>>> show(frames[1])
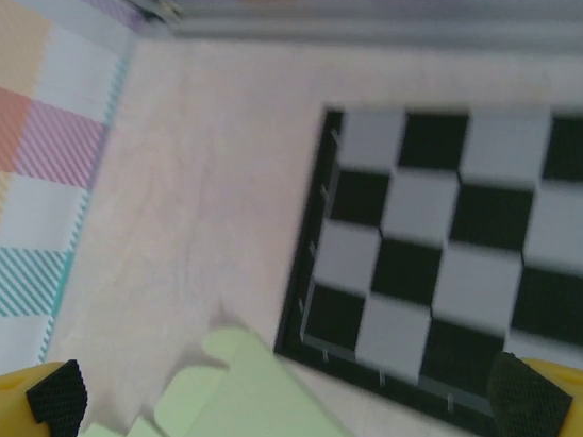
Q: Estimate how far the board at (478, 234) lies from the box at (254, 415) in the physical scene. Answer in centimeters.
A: 23 cm.
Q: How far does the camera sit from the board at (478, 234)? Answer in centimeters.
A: 23 cm.
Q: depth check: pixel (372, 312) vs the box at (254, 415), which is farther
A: The box at (254, 415).
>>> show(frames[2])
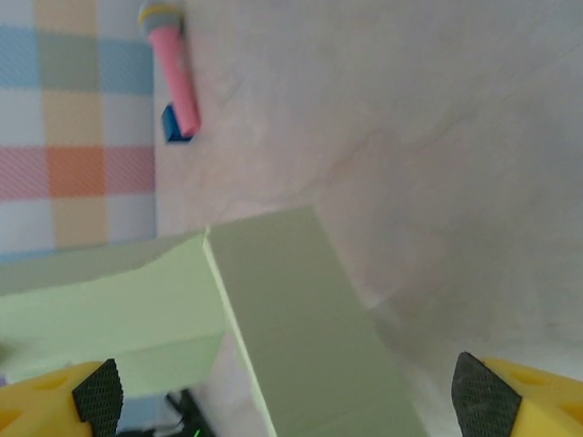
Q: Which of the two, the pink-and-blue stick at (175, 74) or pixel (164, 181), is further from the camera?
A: Pixel (164, 181).
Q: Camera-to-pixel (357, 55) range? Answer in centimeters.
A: 27 cm.
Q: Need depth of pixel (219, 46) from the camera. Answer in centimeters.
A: 45 cm.
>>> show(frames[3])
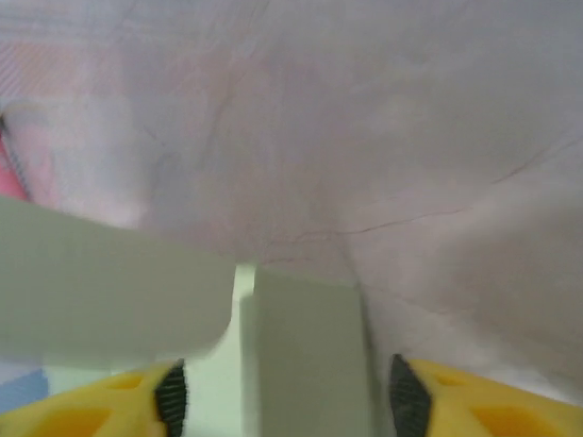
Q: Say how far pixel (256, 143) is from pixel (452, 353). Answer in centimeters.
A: 9 cm.
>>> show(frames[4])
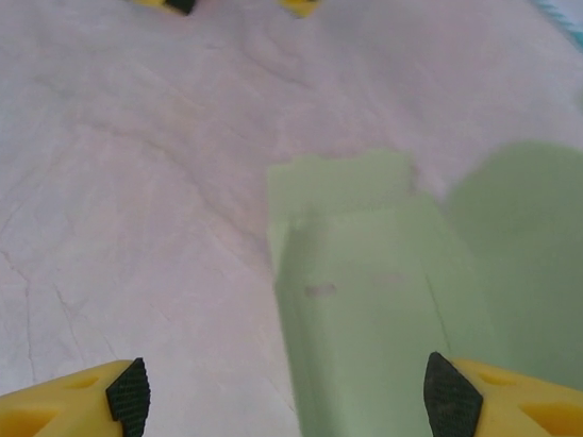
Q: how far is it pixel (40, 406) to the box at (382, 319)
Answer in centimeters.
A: 22 cm.
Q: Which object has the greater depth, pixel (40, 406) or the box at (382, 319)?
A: The box at (382, 319).
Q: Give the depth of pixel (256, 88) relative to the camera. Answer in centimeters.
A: 32 cm.
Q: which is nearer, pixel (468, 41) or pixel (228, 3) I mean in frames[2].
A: Pixel (468, 41).
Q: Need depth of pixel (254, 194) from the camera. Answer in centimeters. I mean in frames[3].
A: 15 cm.
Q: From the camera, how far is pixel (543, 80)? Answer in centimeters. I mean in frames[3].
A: 8 cm.
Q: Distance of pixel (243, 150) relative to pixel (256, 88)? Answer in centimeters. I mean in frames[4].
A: 6 cm.
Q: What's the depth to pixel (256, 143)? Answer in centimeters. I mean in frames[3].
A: 15 cm.
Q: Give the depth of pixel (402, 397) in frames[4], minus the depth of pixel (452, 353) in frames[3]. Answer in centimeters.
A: 14 cm.
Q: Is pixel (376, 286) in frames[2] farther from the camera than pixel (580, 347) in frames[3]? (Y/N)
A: Y.
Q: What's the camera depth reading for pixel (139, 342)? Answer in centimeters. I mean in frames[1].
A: 43 cm.
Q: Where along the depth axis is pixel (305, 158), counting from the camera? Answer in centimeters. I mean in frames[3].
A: 13 cm.
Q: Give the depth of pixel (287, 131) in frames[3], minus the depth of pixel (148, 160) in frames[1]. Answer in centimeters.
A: -33 cm.
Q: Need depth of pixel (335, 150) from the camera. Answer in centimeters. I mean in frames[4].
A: 30 cm.
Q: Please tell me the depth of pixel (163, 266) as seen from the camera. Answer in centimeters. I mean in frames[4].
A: 25 cm.
